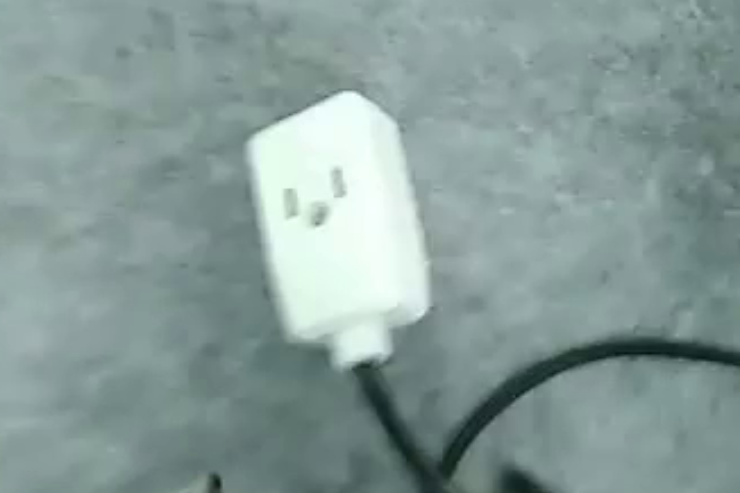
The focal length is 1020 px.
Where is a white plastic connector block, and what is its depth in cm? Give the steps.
Location: (346, 257)
Edges: (315, 105), (366, 359)
Size in the image = √((366 − 315)² + (359 − 105)²) = 259 px
Physical size ≈ 5.6 cm
Depth = focal length × physical size / size in the image = 1020 × 5.6 / 259 = 22.1 cm
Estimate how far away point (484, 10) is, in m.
0.273
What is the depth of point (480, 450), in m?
0.227
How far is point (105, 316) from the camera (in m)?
0.218
